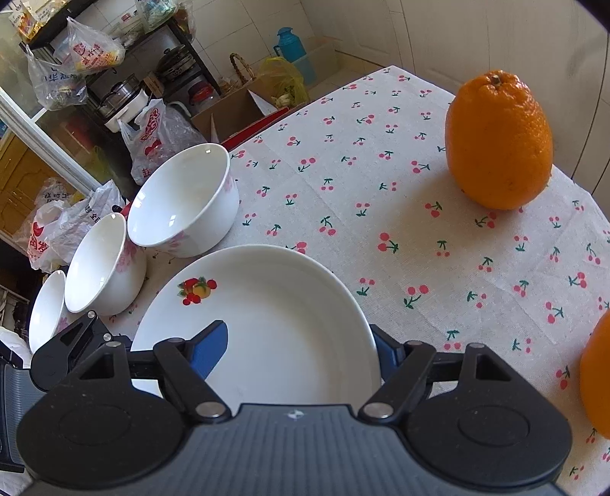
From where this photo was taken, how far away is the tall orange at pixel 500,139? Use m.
0.116 metres
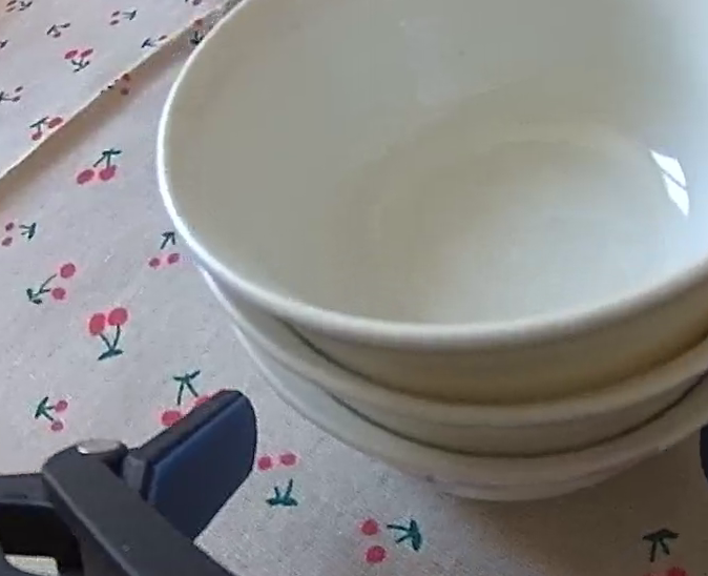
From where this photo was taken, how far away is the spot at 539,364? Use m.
0.091 metres
